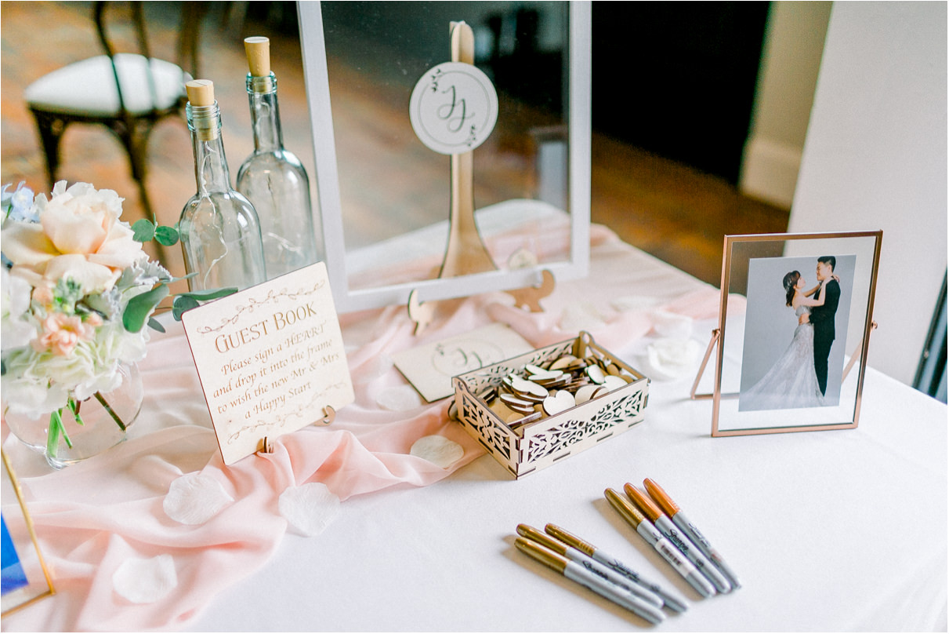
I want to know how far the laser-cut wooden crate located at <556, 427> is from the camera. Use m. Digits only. 0.85
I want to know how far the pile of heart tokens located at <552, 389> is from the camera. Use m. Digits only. 0.91
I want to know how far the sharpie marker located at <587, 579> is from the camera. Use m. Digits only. 0.74
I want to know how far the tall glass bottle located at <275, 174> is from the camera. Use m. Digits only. 0.97
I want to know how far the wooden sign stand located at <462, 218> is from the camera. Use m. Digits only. 1.07
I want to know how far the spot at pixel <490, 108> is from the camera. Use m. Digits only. 1.03
